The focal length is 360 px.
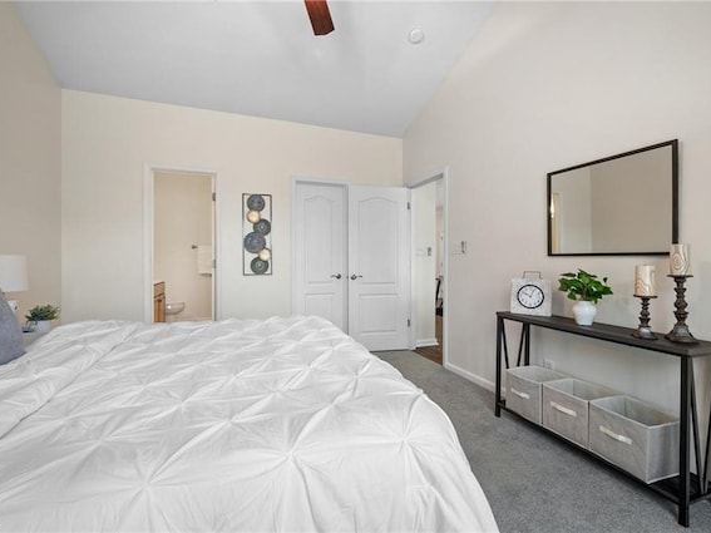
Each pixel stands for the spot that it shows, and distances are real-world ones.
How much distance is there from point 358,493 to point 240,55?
142 inches

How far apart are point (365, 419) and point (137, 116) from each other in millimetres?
3944

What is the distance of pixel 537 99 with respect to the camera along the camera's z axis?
2687 millimetres

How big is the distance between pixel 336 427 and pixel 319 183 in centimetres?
370

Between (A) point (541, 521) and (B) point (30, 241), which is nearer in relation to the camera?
(A) point (541, 521)

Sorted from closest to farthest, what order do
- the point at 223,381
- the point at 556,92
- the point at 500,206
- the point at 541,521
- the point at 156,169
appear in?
the point at 223,381
the point at 541,521
the point at 556,92
the point at 500,206
the point at 156,169

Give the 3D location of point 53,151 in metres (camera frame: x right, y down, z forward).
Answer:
(-2.73, -1.04, 3.22)

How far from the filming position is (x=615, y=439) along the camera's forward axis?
1808 millimetres

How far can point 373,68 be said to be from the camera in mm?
3538

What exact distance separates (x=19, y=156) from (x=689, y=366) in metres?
4.29

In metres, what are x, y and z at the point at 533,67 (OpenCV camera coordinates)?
(1.34, -1.51, 2.72)

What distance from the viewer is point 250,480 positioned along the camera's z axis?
0.83 metres

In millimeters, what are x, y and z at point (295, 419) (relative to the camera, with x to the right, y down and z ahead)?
(-169, 430, 1009)

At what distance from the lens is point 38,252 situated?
2965 mm

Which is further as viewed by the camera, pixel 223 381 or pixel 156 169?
pixel 156 169

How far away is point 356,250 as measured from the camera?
14.2 ft

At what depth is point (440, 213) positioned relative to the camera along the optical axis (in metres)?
8.10

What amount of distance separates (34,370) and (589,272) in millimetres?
2856

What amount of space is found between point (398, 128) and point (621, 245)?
2.98m

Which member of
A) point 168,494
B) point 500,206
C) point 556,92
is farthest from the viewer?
point 500,206

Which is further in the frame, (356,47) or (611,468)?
(356,47)

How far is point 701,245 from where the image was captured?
5.84ft

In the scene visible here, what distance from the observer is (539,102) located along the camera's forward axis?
8.75 feet
